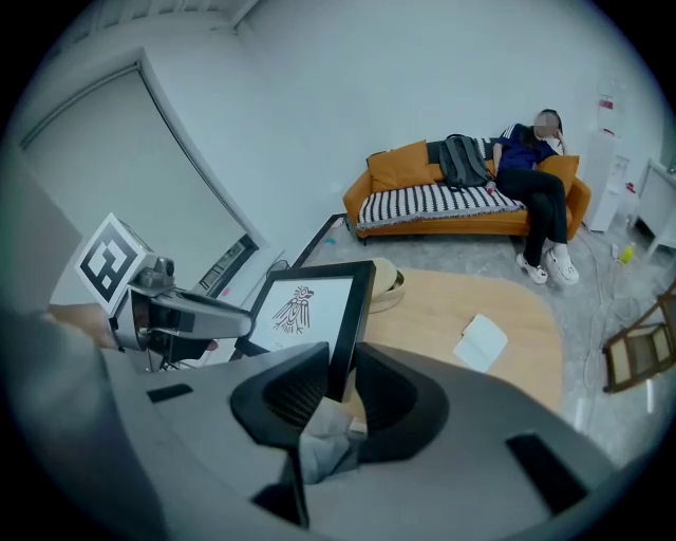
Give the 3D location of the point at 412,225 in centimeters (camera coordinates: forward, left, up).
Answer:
(100.3, -48.3, 28.1)

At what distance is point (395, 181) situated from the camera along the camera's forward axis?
114.8cm

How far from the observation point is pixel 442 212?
33.05 inches

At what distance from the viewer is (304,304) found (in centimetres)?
13.8

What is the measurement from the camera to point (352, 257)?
142.9cm

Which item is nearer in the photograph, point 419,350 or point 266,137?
point 419,350

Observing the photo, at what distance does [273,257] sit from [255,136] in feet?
3.579

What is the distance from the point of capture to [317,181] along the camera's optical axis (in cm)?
167.8

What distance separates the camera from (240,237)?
3.944ft

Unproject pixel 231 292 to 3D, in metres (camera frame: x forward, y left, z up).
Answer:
(1.178, 0.920, -0.212)

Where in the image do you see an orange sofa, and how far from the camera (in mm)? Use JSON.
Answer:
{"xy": [449, 226], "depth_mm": 882}

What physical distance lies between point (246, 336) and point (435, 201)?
3.733ft

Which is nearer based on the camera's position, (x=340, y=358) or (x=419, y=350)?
(x=340, y=358)

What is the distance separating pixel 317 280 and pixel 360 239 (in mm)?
1413

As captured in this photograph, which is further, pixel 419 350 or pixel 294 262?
pixel 294 262

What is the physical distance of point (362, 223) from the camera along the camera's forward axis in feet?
3.785

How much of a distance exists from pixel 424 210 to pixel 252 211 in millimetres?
1268

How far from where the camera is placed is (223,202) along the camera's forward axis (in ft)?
3.450
